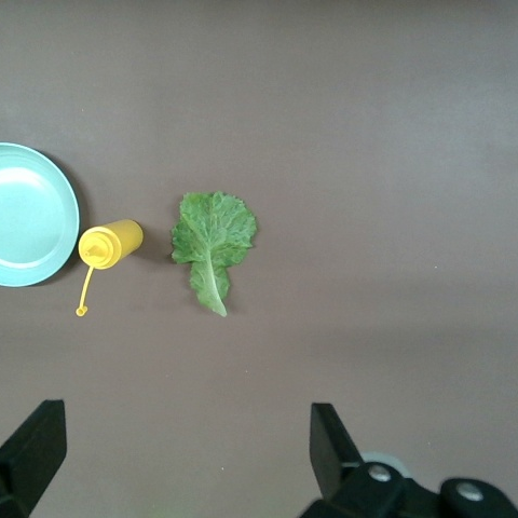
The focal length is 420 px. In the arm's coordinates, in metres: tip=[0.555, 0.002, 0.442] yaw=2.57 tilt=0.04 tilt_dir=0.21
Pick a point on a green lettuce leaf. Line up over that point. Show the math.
Green lettuce leaf: pixel (214, 244)
Spot straight below the gripper: (218, 258)
Error right in the picture ~ -0.005 m
Error up in the picture ~ 0.021 m
Picture right, in the arm's axes = (cos(yaw), sin(yaw)) = (cos(2.57), sin(2.57)) = (-0.841, 0.541)
Picture up, in the arm's axes = (-sin(yaw), cos(yaw)) = (-0.541, -0.841)
Move = error right * picture right + error up * picture up = -0.005 * (-0.841, 0.541) + 0.021 * (-0.541, -0.841) = (-0.007, -0.020) m
New position = tip + move = (0.555, 0.002) + (-0.007, -0.020) = (0.548, -0.018) m
Length of the move = sqrt((-0.007)**2 + (-0.020)**2) = 0.021 m
Already lined up (within 0.02 m)? 0.021 >= 0.02, so no
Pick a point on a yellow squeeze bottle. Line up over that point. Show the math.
Yellow squeeze bottle: pixel (110, 244)
Spot straight below the gripper: (218, 258)
Error right in the picture ~ -0.113 m
Error up in the picture ~ 0.035 m
Picture right, in the arm's axes = (cos(yaw), sin(yaw)) = (cos(2.57), sin(2.57)) = (-0.841, 0.541)
Picture up, in the arm's axes = (-sin(yaw), cos(yaw)) = (-0.541, -0.841)
Move = error right * picture right + error up * picture up = -0.113 * (-0.841, 0.541) + 0.035 * (-0.541, -0.841) = (0.076, -0.091) m
New position = tip + move = (0.555, 0.002) + (0.076, -0.091) = (0.631, -0.089) m
Length of the move = sqrt(0.076**2 + (-0.091)**2) = 0.119 m
Already lined up (within 0.02 m)? 0.119 >= 0.02, so no
